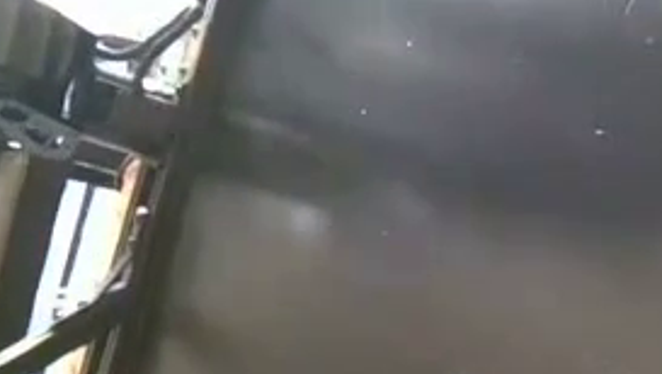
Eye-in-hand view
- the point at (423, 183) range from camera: 36.2 cm.
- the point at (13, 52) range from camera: 55.8 cm.
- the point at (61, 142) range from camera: 60.3 cm.
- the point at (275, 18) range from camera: 58.1 cm.
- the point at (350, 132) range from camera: 43.6 cm.
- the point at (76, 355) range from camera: 71.5 cm.
